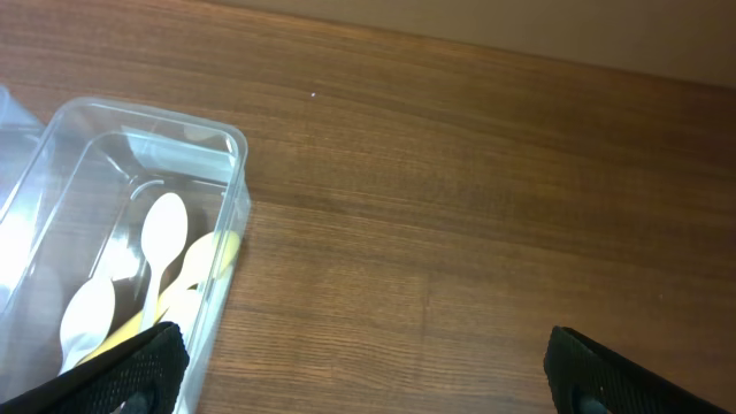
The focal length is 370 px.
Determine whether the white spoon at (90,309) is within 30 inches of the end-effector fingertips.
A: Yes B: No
A
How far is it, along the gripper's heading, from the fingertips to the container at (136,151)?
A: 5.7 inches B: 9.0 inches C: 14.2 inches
B
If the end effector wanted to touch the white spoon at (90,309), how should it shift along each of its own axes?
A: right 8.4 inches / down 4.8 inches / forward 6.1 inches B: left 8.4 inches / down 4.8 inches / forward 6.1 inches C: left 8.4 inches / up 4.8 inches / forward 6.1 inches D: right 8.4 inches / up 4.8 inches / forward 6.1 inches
B
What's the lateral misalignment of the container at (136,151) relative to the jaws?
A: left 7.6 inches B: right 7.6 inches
A
